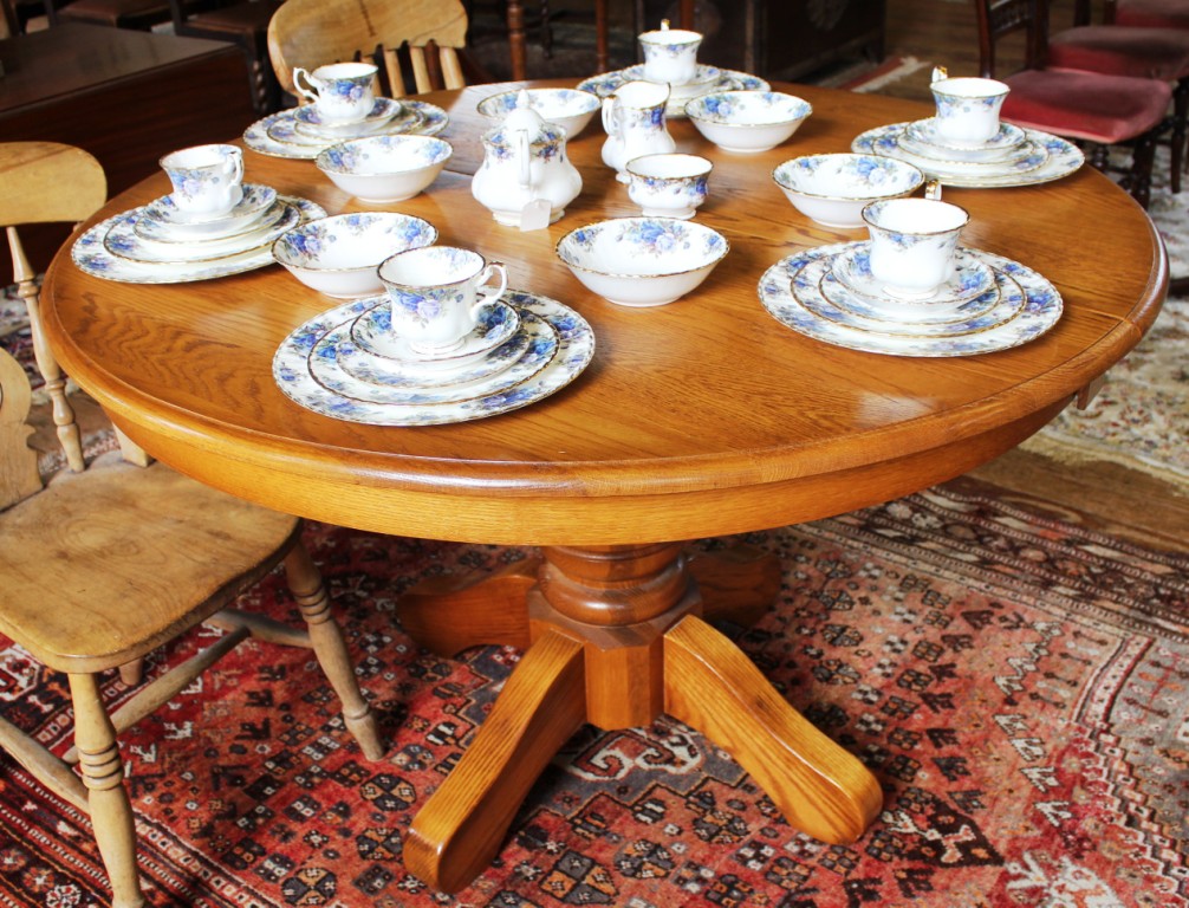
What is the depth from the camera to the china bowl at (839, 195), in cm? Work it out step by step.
Edge pixels: (773, 178), (925, 178)
Real size across the line of sight ≈ 18.3 cm
Apparent size = 925 − 773 = 152 px
Focal length ≈ 1220 px
Distance from the camera = focal length × real size ÷ apparent size = 1220 × 18.3 ÷ 152 = 146.9 cm
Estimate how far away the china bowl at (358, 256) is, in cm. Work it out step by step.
Edge pixels: (275, 261), (438, 234)
Real size across the line of sight ≈ 18.3 cm
Apparent size = √((438 − 275)² + (261 − 234)²) = 165 px
Distance from the camera = focal length × real size ÷ apparent size = 1220 × 18.3 ÷ 165 = 135.3 cm
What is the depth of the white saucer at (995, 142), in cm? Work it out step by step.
Edge pixels: (907, 131), (1026, 138)
Real size across the line of sight ≈ 16.0 cm
Apparent size = √((1026 − 907)² + (138 − 131)²) = 119 px
Distance from the camera = focal length × real size ÷ apparent size = 1220 × 16.0 ÷ 119 = 164.0 cm
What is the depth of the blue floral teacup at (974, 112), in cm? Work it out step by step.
Edge pixels: (930, 89), (1009, 89)
Real size across the line of sight ≈ 10.4 cm
Apparent size = 1009 − 930 = 79 px
Distance from the camera = focal length × real size ÷ apparent size = 1220 × 10.4 ÷ 79 = 160.6 cm
